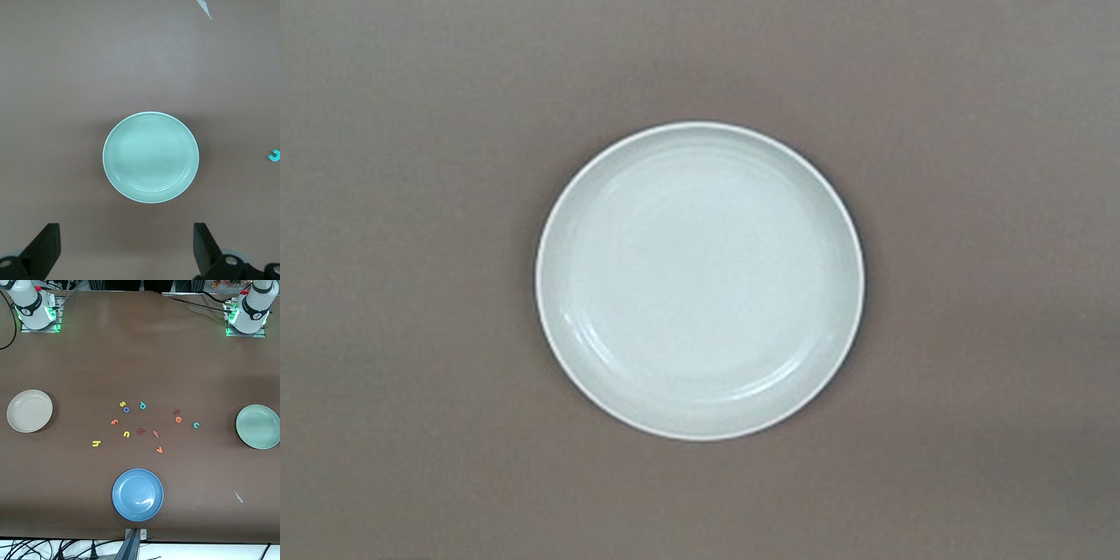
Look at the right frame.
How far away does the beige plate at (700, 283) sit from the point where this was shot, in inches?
About 23.3 inches.
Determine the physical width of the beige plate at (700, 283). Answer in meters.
Somewhere near 0.201 meters.
